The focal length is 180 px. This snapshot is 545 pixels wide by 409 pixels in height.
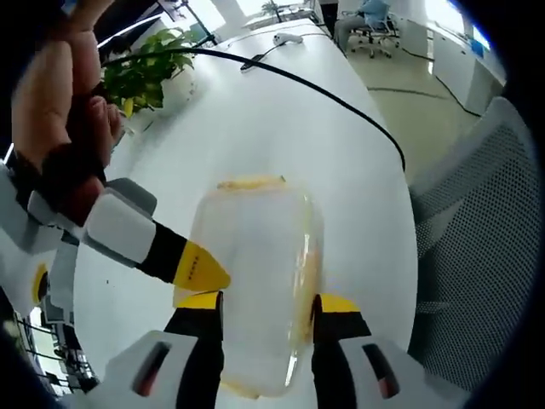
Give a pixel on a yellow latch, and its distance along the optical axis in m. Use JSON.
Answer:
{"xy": [252, 182], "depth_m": 0.251}

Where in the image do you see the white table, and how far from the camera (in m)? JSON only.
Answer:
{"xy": [281, 111], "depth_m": 0.301}

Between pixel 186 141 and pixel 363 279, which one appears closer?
pixel 363 279

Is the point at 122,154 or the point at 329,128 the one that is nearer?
the point at 329,128

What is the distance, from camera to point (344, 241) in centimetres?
18.1

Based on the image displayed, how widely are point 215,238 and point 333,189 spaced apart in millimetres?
165

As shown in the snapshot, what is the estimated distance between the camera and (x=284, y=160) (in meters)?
0.25

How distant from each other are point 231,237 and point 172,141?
1.149 ft

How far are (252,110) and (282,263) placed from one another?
0.996 ft

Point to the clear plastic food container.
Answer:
[255, 247]

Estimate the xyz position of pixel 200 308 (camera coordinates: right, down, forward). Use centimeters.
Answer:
(-3.6, 5.0, 7.9)

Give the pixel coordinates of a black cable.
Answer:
(324,92)

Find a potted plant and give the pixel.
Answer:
[141,72]

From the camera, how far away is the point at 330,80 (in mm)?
304

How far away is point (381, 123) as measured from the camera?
0.22 metres

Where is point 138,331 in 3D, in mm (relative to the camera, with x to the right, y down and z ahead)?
(-251, 231, 213)

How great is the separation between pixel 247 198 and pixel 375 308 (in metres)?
0.21

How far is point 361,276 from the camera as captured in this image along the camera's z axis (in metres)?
0.16

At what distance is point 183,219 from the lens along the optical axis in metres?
0.27

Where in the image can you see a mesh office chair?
[477, 247]

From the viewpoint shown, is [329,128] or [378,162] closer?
[378,162]

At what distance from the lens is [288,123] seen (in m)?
0.28

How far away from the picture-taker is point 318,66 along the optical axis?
1.139 feet
